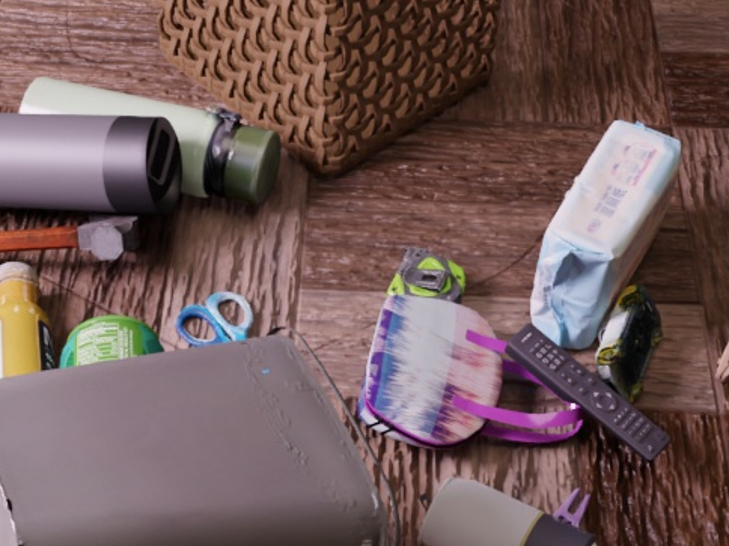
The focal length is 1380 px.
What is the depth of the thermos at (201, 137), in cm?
123.0
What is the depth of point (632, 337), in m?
1.07
